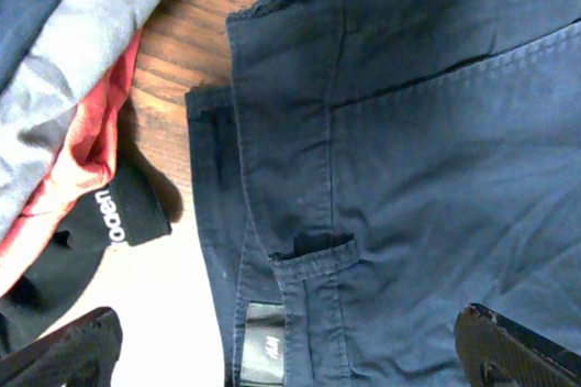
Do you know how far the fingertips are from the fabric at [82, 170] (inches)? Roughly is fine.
approx 5 inches
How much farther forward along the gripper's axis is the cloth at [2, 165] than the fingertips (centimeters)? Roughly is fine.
6 centimeters ahead.
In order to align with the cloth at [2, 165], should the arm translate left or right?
Left, no doubt.
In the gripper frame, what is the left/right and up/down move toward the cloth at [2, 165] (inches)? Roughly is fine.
It's 4 inches left and 1 inch up.
